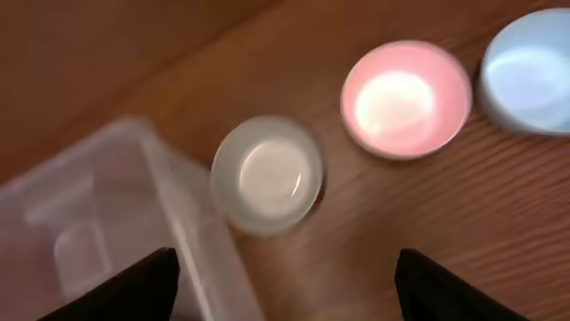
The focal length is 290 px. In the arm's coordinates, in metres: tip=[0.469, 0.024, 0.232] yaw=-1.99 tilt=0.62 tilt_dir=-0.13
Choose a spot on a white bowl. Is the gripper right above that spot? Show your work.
White bowl: at (266, 174)
Spot straight below the gripper: (324, 224)
Offset right in the picture ≈ -0.069 m
Offset up in the picture ≈ 0.058 m
Picture right, in the arm's axes = (cos(yaw), sin(yaw)) = (cos(-1.99), sin(-1.99)) = (-0.407, -0.913)
Picture up, in the arm's axes = (-sin(yaw), cos(yaw)) = (0.913, -0.407)
Move = offset right × picture right + offset up × picture up = -0.069 × (-0.407, -0.913) + 0.058 × (0.913, -0.407) = (0.081, 0.039) m
Goal = tip + move = (0.469, 0.024) + (0.081, 0.039) = (0.550, 0.063) m
Distance to move = √(0.081² + 0.039²) = 0.090 m
Lined up (within 0.02 m)? 0.090 ≥ 0.02, so no
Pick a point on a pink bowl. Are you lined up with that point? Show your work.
Pink bowl: at (407, 101)
Spot straight below the gripper: (324, 224)
Offset right in the picture ≈ 0.093 m
Offset up in the picture ≈ 0.137 m
Picture right, in the arm's axes = (cos(yaw), sin(yaw)) = (cos(-1.99), sin(-1.99)) = (-0.407, -0.913)
Picture up, in the arm's axes = (-sin(yaw), cos(yaw)) = (0.913, -0.407)
Move = offset right × picture right + offset up × picture up = 0.093 × (-0.407, -0.913) + 0.137 × (0.913, -0.407) = (0.087, -0.141) m
Goal = tip + move = (0.469, 0.024) + (0.087, -0.141) = (0.556, -0.117) m
Distance to move = √(0.087² + (-0.141)²) = 0.166 m
Lined up (within 0.02 m)? 0.166 ≥ 0.02, so no
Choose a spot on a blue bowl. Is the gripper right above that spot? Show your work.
Blue bowl: at (530, 76)
Spot straight below the gripper: (324, 224)
Offset right in the picture ≈ 0.219 m
Offset up in the picture ≈ 0.159 m
Picture right, in the arm's axes = (cos(yaw), sin(yaw)) = (cos(-1.99), sin(-1.99)) = (-0.407, -0.913)
Picture up, in the arm's axes = (-sin(yaw), cos(yaw)) = (0.913, -0.407)
Move = offset right × picture right + offset up × picture up = 0.219 × (-0.407, -0.913) + 0.159 × (0.913, -0.407) = (0.056, -0.265) m
Goal = tip + move = (0.469, 0.024) + (0.056, -0.265) = (0.525, -0.241) m
Distance to move = √(0.056² + (-0.265)²) = 0.271 m
Lined up (within 0.02 m)? 0.271 ≥ 0.02, so no
